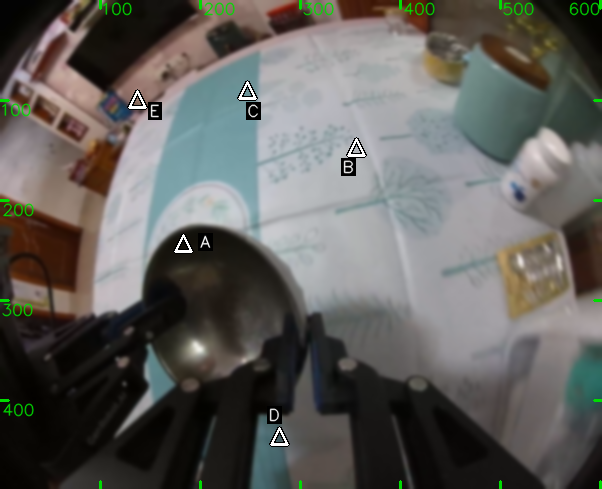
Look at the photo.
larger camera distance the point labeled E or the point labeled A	the point labeled E
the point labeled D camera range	198 millimetres
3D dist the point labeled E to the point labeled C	2025 millimetres
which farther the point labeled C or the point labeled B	the point labeled C
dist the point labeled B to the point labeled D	340 millimetres
